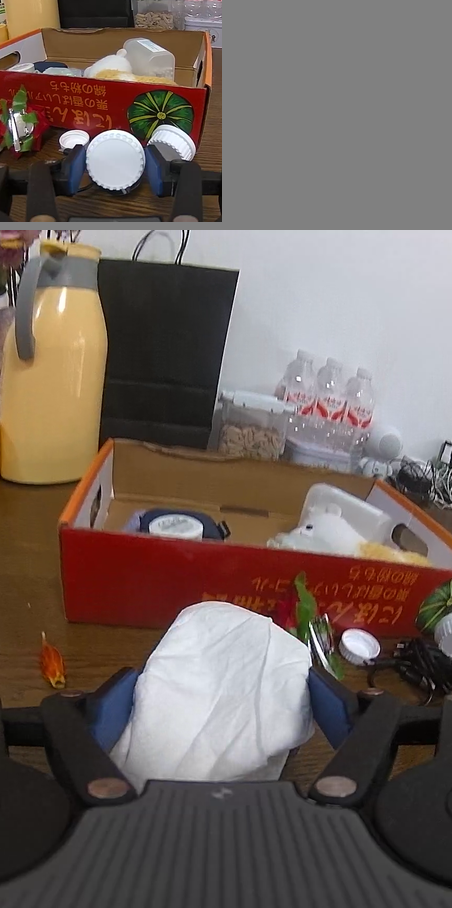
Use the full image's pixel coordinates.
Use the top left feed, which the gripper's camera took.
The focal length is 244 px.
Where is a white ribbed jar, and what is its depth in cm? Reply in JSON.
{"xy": [115, 159], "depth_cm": 13.1}
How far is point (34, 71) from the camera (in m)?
0.338
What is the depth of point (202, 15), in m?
0.587
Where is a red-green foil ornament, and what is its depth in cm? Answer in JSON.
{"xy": [20, 128], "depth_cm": 22.3}
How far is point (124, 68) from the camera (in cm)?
27.9
